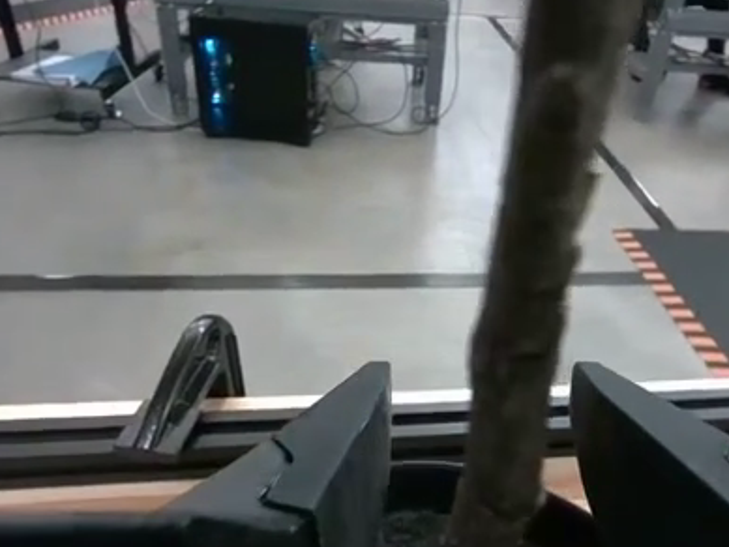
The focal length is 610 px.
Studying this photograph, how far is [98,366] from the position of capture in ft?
4.991

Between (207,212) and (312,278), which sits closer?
(312,278)

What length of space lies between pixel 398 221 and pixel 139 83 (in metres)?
1.760

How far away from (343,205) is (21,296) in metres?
1.022

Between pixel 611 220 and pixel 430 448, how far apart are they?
2111mm

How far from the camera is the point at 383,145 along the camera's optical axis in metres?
2.685

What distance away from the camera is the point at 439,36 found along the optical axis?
2.742 m

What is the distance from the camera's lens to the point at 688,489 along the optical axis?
63 millimetres

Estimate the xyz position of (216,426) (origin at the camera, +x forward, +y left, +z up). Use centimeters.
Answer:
(26.4, 6.2, -6.5)

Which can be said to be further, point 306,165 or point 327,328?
point 306,165

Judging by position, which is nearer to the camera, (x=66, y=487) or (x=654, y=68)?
(x=66, y=487)

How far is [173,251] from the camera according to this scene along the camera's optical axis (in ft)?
6.396

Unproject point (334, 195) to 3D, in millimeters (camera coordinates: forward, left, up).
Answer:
(2291, 103, 288)

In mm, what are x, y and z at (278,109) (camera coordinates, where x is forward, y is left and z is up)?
(2611, 349, 684)

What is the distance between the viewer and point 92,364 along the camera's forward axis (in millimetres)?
1528

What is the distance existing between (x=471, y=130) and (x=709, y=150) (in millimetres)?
1139

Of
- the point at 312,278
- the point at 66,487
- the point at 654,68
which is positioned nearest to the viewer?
the point at 66,487

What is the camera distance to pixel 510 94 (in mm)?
3268

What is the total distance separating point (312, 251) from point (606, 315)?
924 millimetres

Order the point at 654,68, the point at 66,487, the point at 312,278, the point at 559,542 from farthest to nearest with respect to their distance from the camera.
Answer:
the point at 654,68, the point at 312,278, the point at 66,487, the point at 559,542

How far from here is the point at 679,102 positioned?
3.247 meters

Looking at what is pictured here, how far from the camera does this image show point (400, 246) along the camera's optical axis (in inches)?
79.15

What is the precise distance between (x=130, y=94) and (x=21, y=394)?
1.985 m
